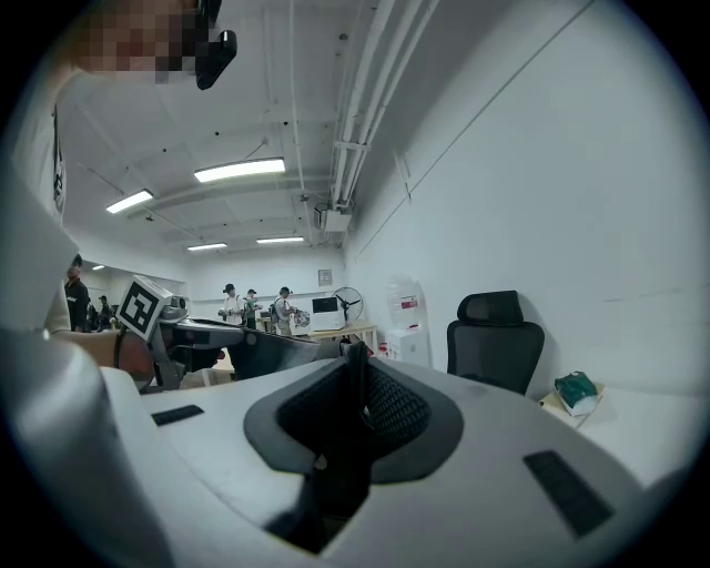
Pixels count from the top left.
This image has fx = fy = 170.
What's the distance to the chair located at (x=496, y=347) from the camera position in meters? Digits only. 0.66
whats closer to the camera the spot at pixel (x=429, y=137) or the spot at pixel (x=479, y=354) spot at pixel (x=479, y=354)
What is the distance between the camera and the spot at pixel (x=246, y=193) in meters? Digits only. 2.67
